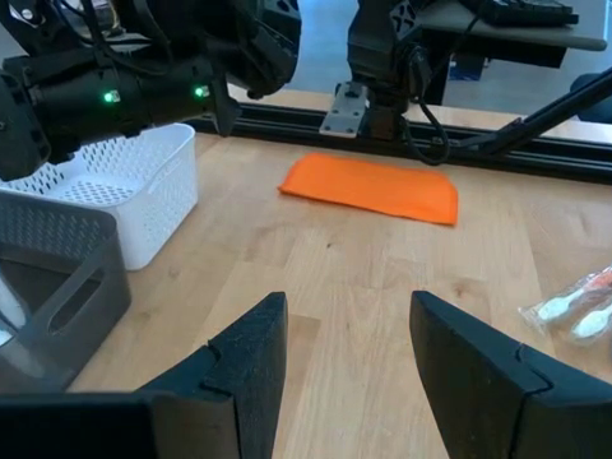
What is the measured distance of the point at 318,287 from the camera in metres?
0.37

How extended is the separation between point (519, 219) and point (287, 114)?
33.8cm

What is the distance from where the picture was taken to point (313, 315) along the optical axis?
348 millimetres

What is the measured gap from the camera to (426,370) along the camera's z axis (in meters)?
0.09

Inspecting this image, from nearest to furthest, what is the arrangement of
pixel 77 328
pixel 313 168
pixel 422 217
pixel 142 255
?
pixel 77 328 < pixel 142 255 < pixel 422 217 < pixel 313 168

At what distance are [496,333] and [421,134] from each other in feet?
1.66

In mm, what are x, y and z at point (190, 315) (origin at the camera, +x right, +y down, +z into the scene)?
(-97, 73, 349)

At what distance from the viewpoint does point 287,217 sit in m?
0.45

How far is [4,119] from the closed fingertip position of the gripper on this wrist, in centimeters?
20.5

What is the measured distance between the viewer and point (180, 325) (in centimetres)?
34.1

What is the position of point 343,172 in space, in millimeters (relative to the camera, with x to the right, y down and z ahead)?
(47, -70, 512)

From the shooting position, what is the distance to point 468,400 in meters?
0.07

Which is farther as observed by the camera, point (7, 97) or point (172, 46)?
point (172, 46)

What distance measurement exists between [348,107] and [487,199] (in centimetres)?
24.2

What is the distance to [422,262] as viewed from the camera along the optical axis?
396 mm

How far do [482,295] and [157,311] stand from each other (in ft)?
0.94

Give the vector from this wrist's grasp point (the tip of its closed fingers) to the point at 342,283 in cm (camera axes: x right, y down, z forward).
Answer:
(2.2, 2.9, 26.7)

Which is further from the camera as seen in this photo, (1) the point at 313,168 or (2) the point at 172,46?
(1) the point at 313,168

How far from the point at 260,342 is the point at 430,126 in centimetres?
53.3

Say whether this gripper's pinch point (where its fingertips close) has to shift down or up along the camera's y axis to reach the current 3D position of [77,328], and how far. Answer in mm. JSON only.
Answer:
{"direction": "down", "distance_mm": 50}

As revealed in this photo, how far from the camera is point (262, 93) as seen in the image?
0.32 meters

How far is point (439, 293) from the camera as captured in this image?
0.37 m

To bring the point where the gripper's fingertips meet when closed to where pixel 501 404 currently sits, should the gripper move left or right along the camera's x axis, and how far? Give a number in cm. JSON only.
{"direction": "right", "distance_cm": 2.0}

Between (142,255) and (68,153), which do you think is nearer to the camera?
(68,153)

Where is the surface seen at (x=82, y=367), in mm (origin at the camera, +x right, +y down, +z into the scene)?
(-169, 104, 309)

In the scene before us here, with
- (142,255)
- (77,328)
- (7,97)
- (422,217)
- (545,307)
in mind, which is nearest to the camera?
(7,97)

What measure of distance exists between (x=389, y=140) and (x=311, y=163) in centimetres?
10.8
